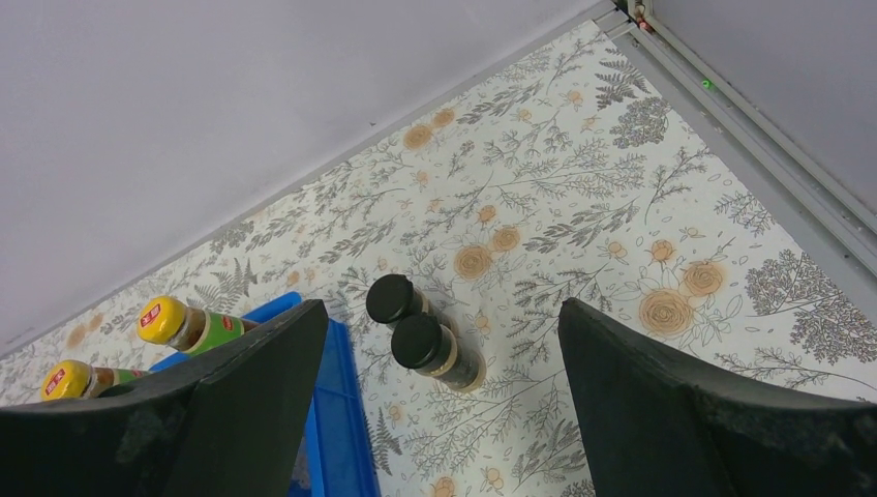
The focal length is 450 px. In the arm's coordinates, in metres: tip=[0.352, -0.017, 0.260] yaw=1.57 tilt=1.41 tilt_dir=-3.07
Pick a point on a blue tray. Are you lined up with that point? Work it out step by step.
Blue tray: at (336, 437)
Where the gripper would land, going straight down: (574, 422)
Gap right in the image ≈ -0.185 m
Gap up in the image ≈ -0.008 m
Image right, in the arm's axes = (cos(yaw), sin(yaw)) = (cos(1.57), sin(1.57)) = (0.001, 1.000)
Image up, in the arm's axes = (-sin(yaw), cos(yaw)) = (-1.000, 0.001)
Move = gap right · image right + gap up · image up = -0.185 · (0.001, 1.000) + (-0.008) · (-1.000, 0.001) = (0.008, -0.185) m
Target = tip + move = (0.352, -0.017) + (0.008, -0.185) = (0.360, -0.202) m
Length of the move = √(0.008² + (-0.185)²) = 0.185 m
Lined up (within 0.02 m)? 0.185 ≥ 0.02, so no
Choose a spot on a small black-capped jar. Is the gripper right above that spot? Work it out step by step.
Small black-capped jar: at (427, 347)
Where the gripper would land, going straight down: (574, 422)
Gap right in the image ≈ -0.078 m
Gap up in the image ≈ 0.040 m
Image right, in the arm's axes = (cos(yaw), sin(yaw)) = (cos(1.57), sin(1.57)) = (0.001, 1.000)
Image up, in the arm's axes = (-sin(yaw), cos(yaw)) = (-1.000, 0.001)
Move = gap right · image right + gap up · image up = -0.078 · (0.001, 1.000) + 0.040 · (-1.000, 0.001) = (-0.040, -0.078) m
Target = tip + move = (0.352, -0.017) + (-0.040, -0.078) = (0.312, -0.095) m
Length of the move = √((-0.040)² + (-0.078)²) = 0.088 m
Lined up (within 0.02 m)? 0.088 ≥ 0.02, so no
